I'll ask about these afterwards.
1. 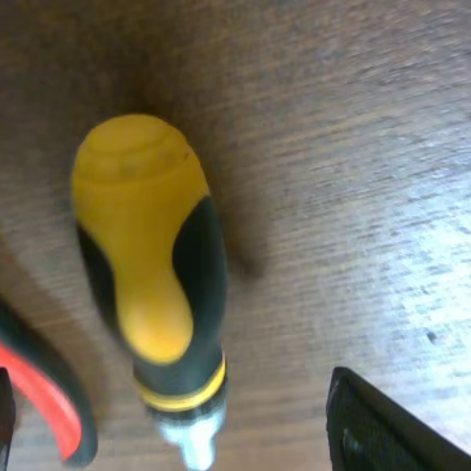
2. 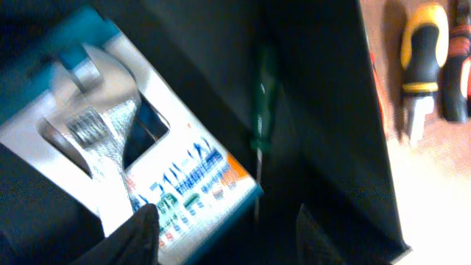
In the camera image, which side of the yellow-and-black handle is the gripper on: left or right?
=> left
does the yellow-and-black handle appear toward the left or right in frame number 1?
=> left
